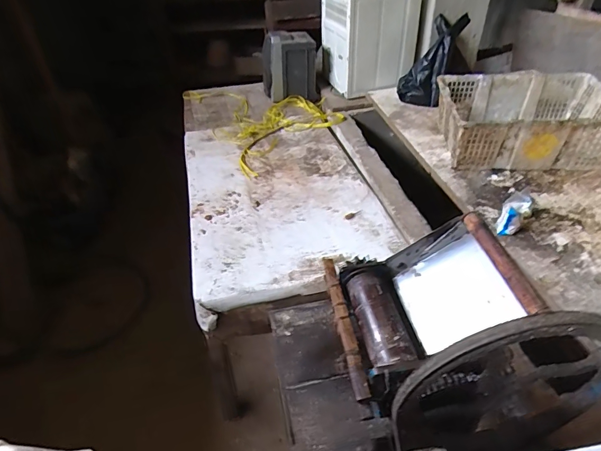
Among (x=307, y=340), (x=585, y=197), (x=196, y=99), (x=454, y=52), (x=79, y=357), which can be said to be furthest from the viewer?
(x=196, y=99)

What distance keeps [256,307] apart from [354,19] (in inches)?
45.77

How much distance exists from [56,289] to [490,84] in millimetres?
1943

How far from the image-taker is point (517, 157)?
3.751ft

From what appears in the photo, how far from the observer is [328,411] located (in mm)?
665

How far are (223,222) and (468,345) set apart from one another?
82.0 centimetres

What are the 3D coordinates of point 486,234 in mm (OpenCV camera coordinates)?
(237, 11, 507)

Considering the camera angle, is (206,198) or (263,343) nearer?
(206,198)

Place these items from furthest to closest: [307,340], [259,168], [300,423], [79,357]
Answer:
[79,357], [259,168], [307,340], [300,423]

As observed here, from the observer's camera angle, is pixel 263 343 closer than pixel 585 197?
No

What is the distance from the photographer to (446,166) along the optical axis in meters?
1.21

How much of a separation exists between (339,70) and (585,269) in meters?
1.14

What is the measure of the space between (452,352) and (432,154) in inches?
39.16

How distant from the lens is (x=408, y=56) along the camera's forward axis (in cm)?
157.7

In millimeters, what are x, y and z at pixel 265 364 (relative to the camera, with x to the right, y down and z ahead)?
(-123, 489, 1366)

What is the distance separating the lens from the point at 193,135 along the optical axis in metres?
1.52

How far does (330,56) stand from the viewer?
1.71 m

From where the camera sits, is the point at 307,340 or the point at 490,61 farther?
the point at 490,61

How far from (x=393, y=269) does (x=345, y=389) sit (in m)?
0.26

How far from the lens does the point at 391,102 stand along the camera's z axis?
60.76 inches

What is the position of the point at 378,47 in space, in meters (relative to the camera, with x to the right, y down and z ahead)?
(0.305, -0.705, 1.557)

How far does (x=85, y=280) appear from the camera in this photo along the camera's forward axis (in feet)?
5.81

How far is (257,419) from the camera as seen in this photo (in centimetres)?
126.1
